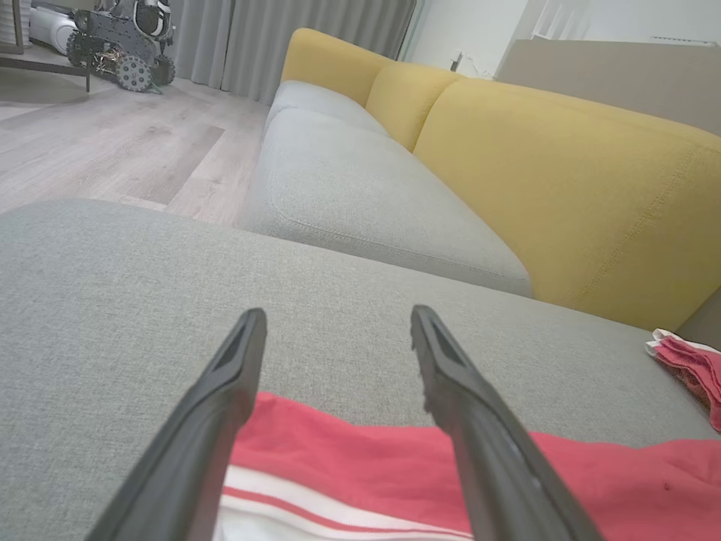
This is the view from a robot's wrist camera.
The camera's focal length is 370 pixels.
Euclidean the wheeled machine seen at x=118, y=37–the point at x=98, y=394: 2.918 m.
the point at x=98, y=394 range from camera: 0.190 m.
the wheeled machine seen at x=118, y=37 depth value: 2.234 m.
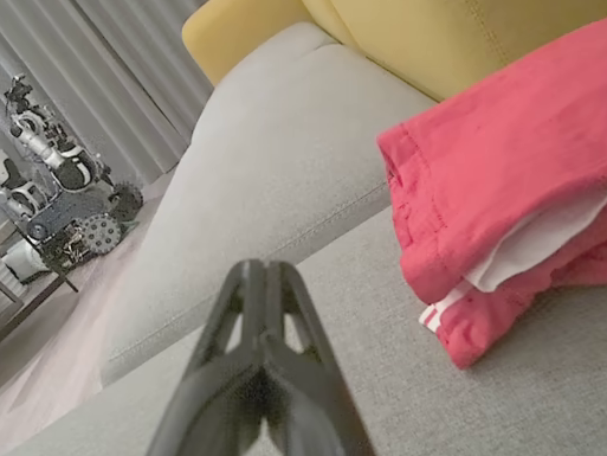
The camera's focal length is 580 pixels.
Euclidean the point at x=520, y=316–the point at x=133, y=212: 3.118 m.
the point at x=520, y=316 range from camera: 0.275 m.
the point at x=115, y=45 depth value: 3.586 m.
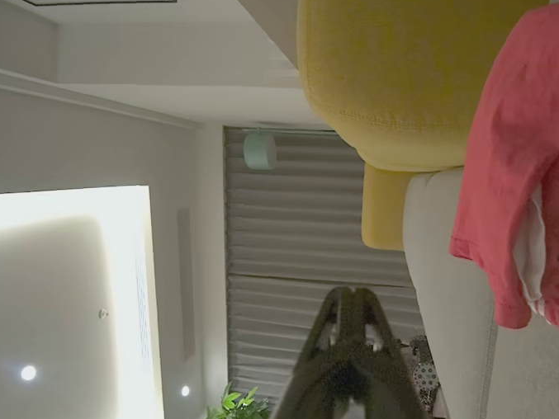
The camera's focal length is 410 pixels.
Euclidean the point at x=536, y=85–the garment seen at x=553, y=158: 0.047 m.
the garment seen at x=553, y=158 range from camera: 0.217 m.
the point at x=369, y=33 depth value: 0.569 m.
